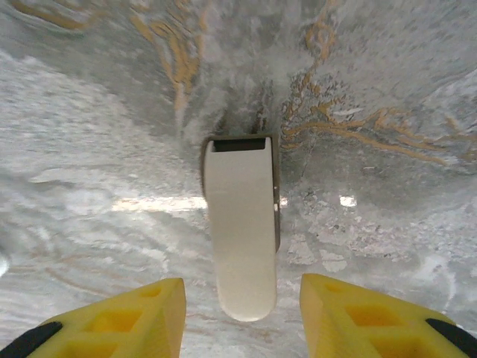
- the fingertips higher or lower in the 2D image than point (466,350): higher
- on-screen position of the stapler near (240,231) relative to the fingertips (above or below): above
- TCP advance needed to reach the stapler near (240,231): 1 cm
